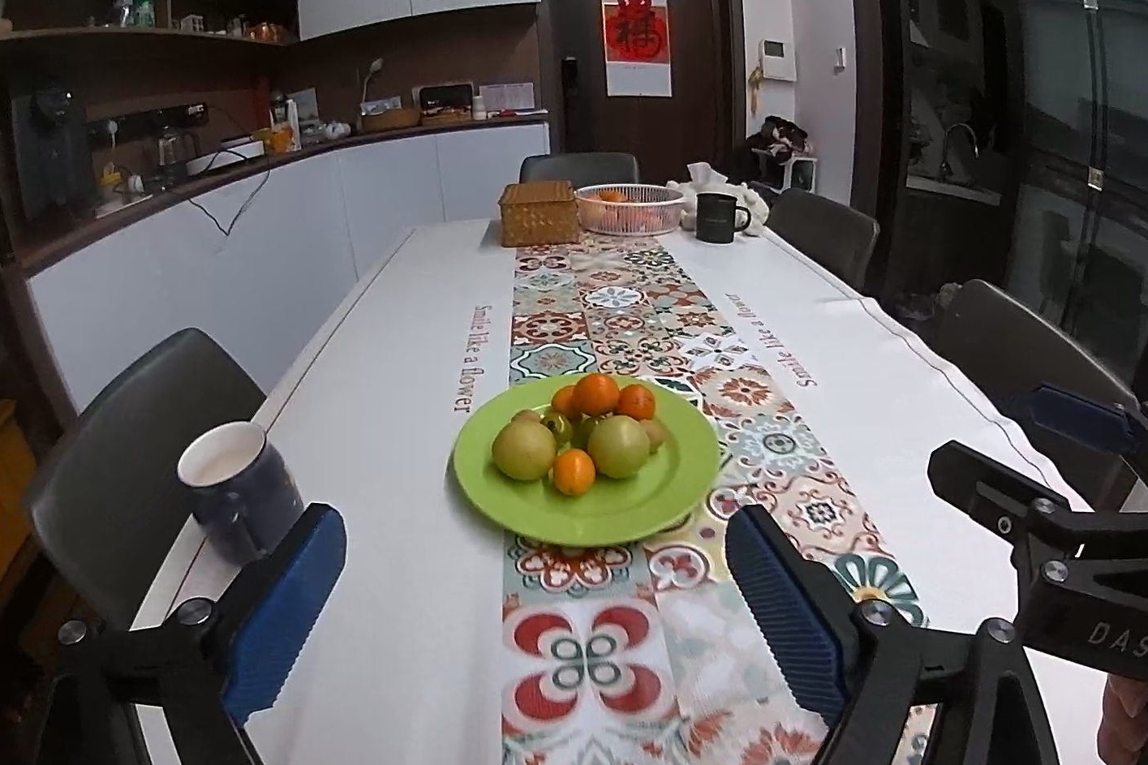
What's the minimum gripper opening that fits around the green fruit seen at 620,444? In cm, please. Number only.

4.5

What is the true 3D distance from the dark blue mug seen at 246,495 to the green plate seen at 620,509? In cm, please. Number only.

27.2

